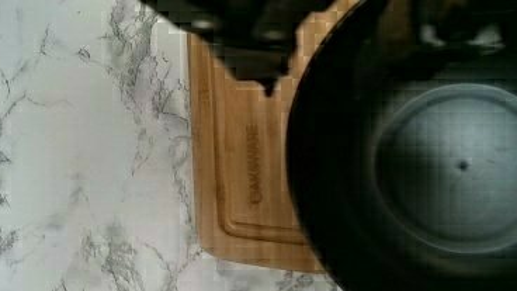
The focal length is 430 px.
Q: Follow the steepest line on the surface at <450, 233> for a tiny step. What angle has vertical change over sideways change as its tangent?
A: approximately 2°
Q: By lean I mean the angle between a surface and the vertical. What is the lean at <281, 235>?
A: approximately 88°
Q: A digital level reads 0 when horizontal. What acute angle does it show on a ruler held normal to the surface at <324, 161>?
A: approximately 27°
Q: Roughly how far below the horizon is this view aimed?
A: approximately 73°
